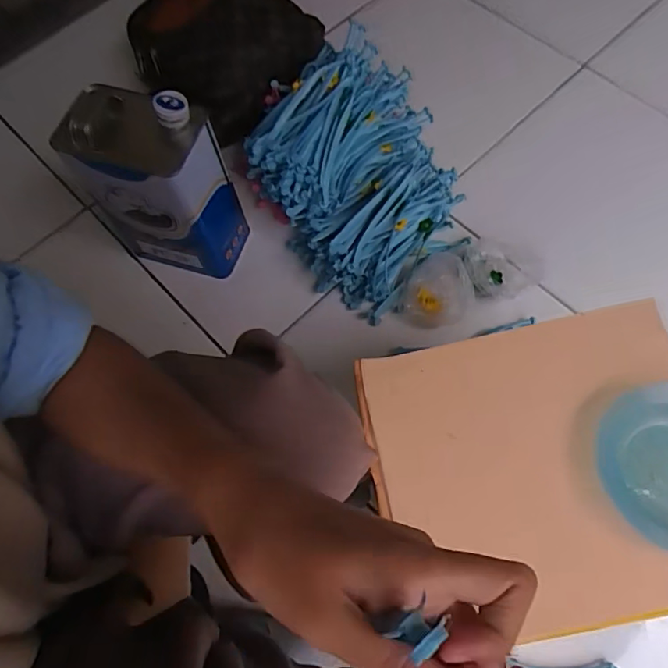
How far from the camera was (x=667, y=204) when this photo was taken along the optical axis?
85.2 centimetres

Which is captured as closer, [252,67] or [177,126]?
[177,126]

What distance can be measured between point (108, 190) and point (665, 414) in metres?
0.633

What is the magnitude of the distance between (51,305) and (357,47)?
555 mm

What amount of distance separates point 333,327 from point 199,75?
42.8cm

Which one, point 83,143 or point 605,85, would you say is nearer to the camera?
point 83,143

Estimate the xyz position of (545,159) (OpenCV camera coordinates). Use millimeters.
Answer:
(376, -310, 922)

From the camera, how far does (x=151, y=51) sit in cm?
77.6

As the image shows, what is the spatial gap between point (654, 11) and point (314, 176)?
29.81 inches

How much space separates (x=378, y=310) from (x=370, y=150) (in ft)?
0.738

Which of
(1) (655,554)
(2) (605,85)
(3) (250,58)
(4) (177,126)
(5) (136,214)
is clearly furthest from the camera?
(2) (605,85)

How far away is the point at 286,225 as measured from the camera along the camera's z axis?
79.4cm

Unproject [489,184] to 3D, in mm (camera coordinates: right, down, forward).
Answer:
(286, -275, 954)

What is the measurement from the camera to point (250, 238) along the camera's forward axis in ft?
2.665

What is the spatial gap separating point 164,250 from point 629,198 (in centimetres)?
76.7

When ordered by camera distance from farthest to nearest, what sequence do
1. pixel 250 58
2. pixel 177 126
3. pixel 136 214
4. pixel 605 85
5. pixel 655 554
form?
pixel 605 85 → pixel 250 58 → pixel 136 214 → pixel 177 126 → pixel 655 554

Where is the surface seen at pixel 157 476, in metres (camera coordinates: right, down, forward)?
(-0.088, 0.071, 0.259)

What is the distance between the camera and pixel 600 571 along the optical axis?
397 millimetres

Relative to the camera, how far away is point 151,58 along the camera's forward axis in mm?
781

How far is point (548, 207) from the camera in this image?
3.070ft

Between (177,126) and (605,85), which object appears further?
(605,85)

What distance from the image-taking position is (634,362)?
44.0 centimetres

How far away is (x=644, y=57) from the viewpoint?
3.327 feet
